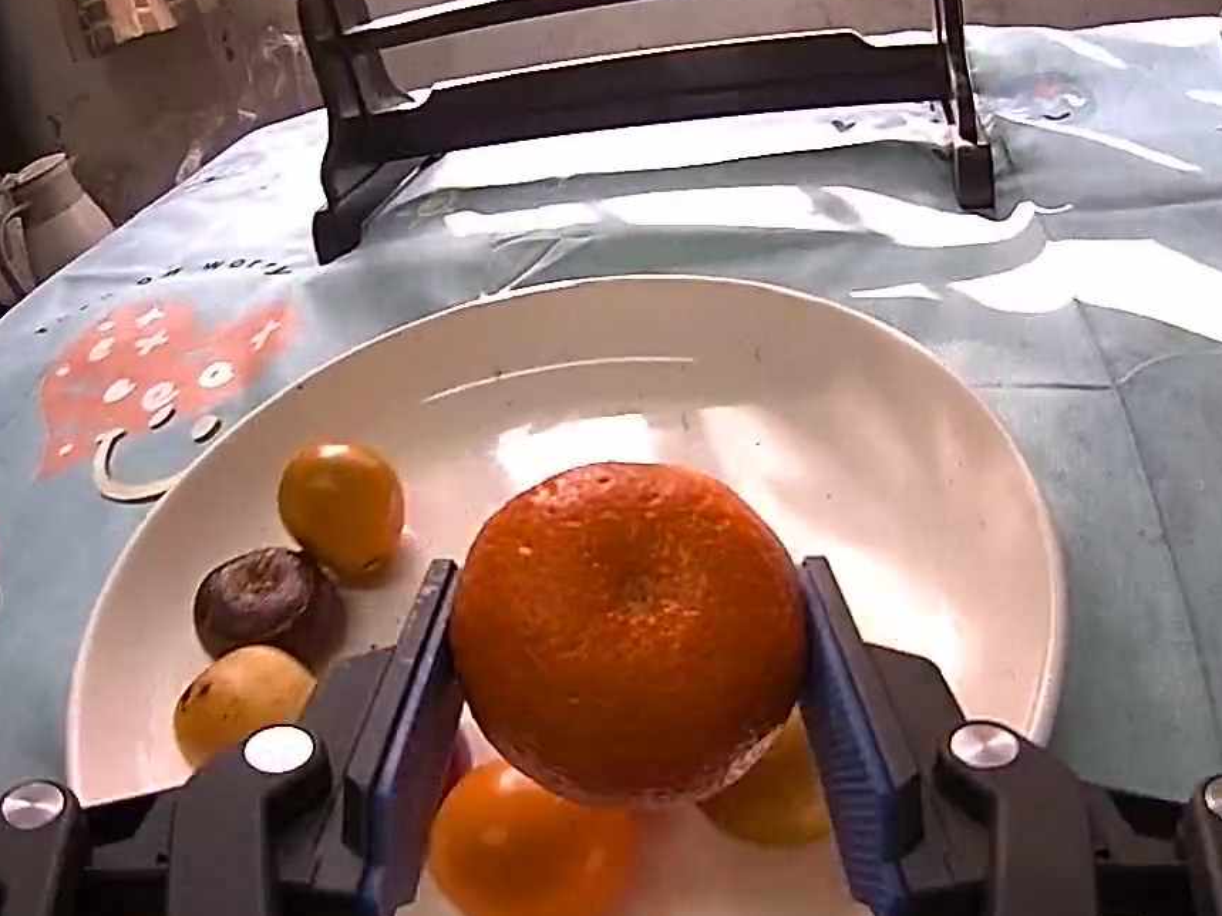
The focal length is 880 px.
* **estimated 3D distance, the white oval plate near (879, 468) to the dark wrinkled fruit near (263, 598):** 0.174 m
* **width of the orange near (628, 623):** 0.042 m
